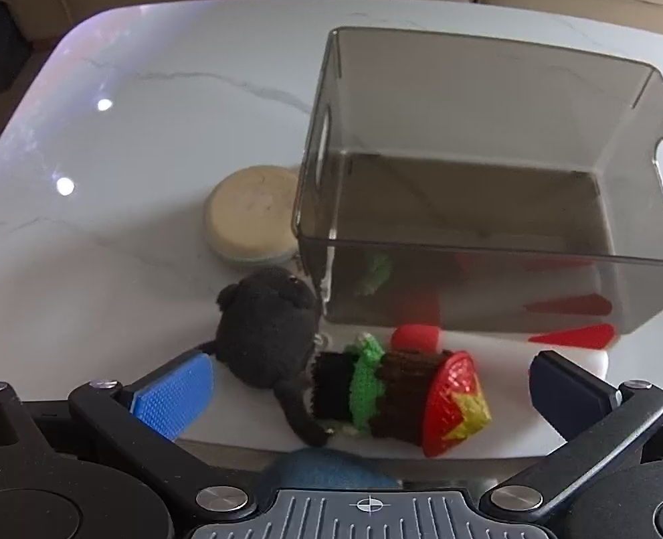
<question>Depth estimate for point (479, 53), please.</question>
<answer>Approximately 37.4 cm.</answer>
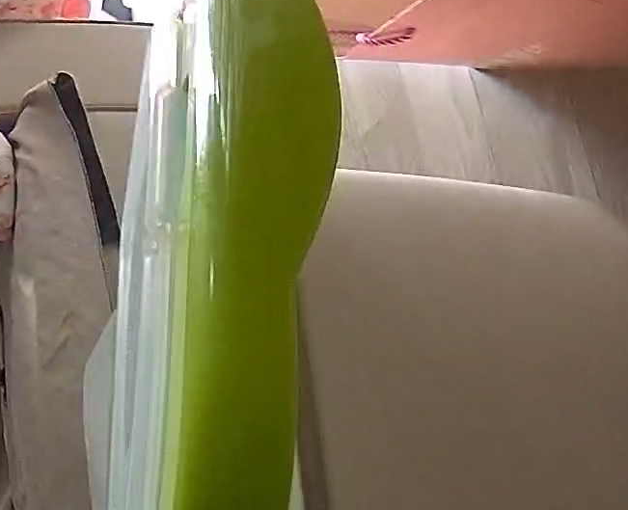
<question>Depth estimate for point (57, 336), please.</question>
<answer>Approximately 112.4 cm.</answer>
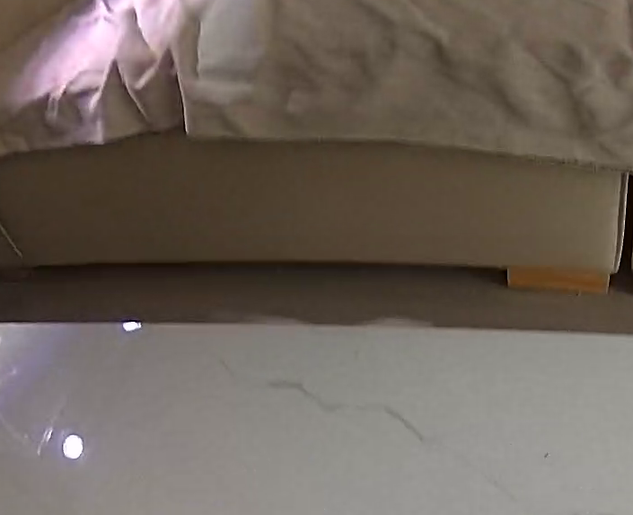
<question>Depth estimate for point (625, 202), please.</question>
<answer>Approximately 76.9 cm.</answer>
